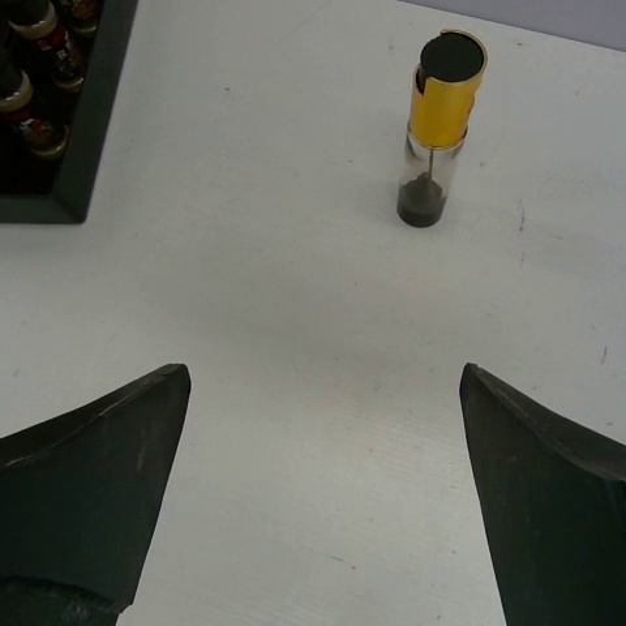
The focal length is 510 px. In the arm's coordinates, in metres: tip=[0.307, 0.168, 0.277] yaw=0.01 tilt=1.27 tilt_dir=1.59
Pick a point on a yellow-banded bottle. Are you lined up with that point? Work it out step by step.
Yellow-banded bottle: at (440, 131)
Spot straight below the gripper: (351, 469)
Offset right in the image ≈ 0.062 m
Offset up in the image ≈ 0.203 m
Image right, in the arm's axes = (cos(yaw), sin(yaw)) = (cos(0.01), sin(0.01)) = (1.000, 0.010)
Image up, in the arm's axes = (-sin(yaw), cos(yaw)) = (-0.010, 1.000)
Move = offset right × image right + offset up × image up = 0.062 × (1.000, 0.010) + 0.203 × (-0.010, 1.000) = (0.060, 0.204) m
Target = tip + move = (0.307, 0.168) + (0.060, 0.204) = (0.367, 0.372) m
Distance to move = √(0.060² + 0.204²) = 0.213 m
Lined up (within 0.02 m)? 0.213 ≥ 0.02, so no
